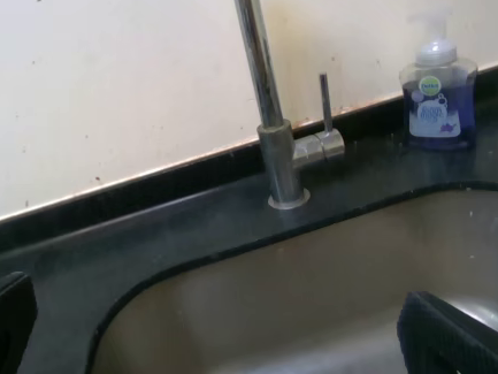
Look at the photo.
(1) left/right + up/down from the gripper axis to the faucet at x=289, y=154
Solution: Shift 7.3 centimeters right and 10.4 centimeters down.
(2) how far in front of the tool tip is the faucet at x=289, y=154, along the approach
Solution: 30.3 centimeters from the fingertips.
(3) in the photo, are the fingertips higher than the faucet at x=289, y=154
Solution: No.
